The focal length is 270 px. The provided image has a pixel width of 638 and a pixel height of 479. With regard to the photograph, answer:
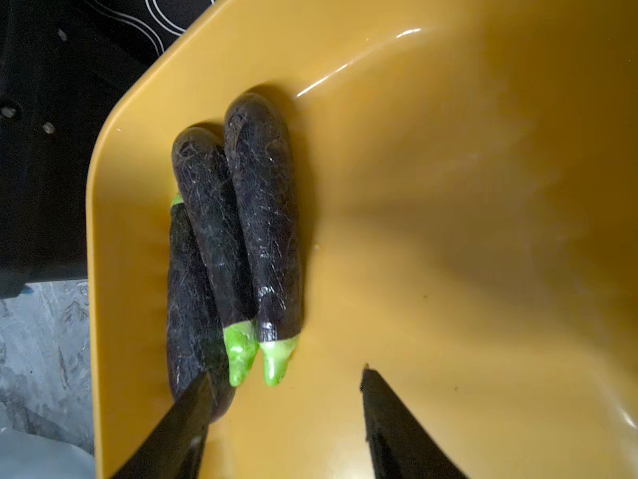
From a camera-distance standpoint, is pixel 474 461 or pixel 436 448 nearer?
pixel 436 448

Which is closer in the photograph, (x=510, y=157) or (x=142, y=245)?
(x=510, y=157)

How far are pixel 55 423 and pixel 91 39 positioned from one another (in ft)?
1.18

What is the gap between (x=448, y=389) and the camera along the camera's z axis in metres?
0.13

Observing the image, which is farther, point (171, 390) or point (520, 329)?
point (171, 390)

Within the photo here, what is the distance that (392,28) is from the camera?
0.461ft

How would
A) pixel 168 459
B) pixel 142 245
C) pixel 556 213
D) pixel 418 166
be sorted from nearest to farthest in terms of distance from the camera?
pixel 168 459 < pixel 556 213 < pixel 418 166 < pixel 142 245

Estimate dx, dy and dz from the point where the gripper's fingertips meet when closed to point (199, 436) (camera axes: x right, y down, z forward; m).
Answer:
(-0.026, 0.007, -0.016)

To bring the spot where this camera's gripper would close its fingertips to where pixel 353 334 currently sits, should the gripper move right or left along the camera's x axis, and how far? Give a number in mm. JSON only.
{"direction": "right", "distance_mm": 29}

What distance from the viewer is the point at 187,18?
0.23 m

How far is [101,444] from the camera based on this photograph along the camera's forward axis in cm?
12.5

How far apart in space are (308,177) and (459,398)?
0.429 ft

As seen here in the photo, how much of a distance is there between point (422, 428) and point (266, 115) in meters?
0.14

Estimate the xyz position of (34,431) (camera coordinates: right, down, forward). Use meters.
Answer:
(-0.332, 0.209, 0.279)

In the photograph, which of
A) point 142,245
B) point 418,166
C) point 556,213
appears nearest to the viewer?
point 556,213

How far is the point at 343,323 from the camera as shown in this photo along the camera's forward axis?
0.16 meters

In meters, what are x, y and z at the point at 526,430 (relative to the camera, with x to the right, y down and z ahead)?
(0.083, 0.072, 0.120)

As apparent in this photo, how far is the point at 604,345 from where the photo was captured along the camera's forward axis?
113 mm

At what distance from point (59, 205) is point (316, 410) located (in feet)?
0.67

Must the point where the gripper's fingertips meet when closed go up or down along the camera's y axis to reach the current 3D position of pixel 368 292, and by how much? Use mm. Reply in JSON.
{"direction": "up", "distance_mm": 22}

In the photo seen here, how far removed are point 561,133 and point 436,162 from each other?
1.78 inches

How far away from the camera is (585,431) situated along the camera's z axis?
114 millimetres

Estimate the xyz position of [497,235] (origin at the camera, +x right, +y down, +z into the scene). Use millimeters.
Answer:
(78, -2, 128)

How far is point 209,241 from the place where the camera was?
0.479 ft

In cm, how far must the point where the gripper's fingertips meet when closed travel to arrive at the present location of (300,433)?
8.6

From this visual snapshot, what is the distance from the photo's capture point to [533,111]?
0.407ft

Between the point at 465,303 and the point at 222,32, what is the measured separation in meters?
0.17
